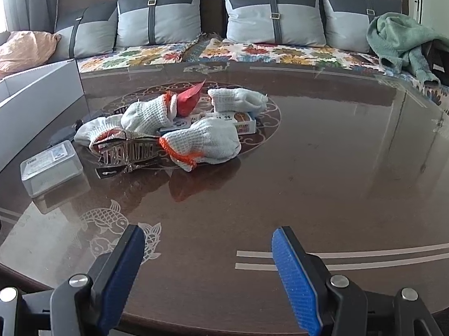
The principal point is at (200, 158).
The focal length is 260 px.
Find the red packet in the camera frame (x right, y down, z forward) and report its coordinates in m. -0.028, -0.090, 0.355
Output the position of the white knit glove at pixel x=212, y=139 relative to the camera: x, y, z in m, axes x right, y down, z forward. 0.007, -0.030, 0.304
